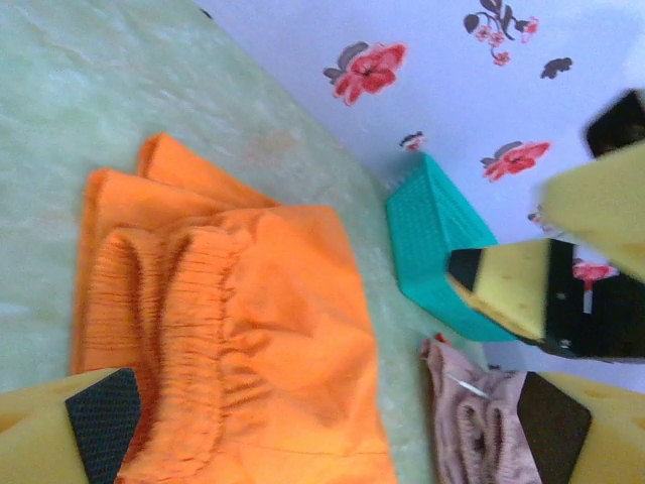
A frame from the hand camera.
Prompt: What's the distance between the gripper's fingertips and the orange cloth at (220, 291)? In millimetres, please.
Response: Approximately 182 mm

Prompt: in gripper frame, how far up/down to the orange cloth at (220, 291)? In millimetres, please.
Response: 85 mm down

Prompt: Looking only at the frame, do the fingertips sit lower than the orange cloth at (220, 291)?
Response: Yes

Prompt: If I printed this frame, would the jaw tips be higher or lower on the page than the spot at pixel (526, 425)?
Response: Higher

